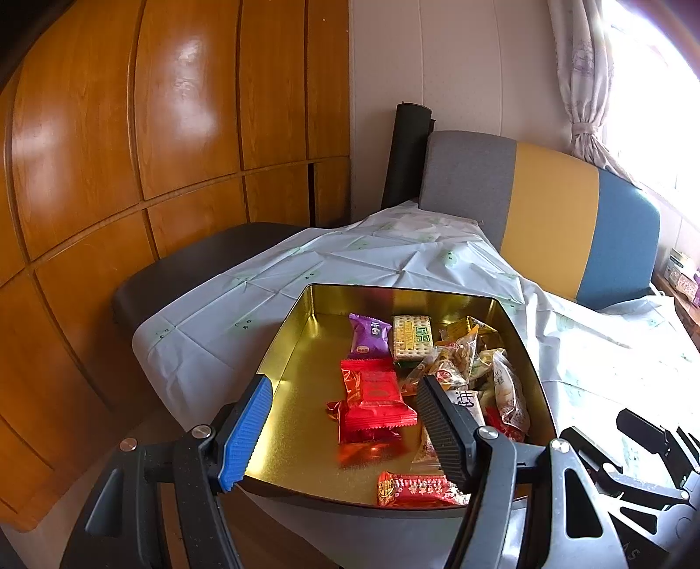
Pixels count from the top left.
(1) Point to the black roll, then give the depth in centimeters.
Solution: (407, 153), 104.0 centimeters
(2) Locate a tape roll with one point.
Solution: I can't find the tape roll in this picture.
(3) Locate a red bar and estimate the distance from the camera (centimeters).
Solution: (420, 489), 16.8 centimeters
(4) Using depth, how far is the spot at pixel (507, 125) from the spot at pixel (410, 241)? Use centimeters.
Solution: 93.1 centimeters.
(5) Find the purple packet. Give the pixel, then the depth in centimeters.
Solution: (370, 335), 31.4 centimeters
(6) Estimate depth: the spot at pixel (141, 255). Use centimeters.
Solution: 59.6 centimeters.
